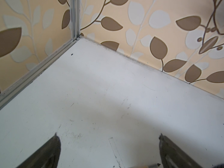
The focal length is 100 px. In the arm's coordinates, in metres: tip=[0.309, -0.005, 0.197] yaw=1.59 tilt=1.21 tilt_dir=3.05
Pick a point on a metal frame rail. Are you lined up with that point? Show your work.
Metal frame rail: pixel (13, 86)
Going straight down, the gripper lands at: (86, 164)
Offset right in the image ≈ -0.265 m
Offset up in the image ≈ 0.197 m
Image right, in the arm's axes = (cos(yaw), sin(yaw)) = (cos(1.59), sin(1.59)) = (-0.019, 1.000)
Image up, in the arm's axes = (-sin(yaw), cos(yaw)) = (-1.000, -0.019)
Move = offset right × image right + offset up × image up = -0.265 × (-0.019, 1.000) + 0.197 × (-1.000, -0.019) = (-0.192, -0.269) m
New position = tip + move = (0.309, -0.005) + (-0.192, -0.269) = (0.117, -0.274) m
Length of the move = √((-0.192)² + (-0.269)²) = 0.330 m
Lined up (within 0.02 m)? 0.330 ≥ 0.02, so no
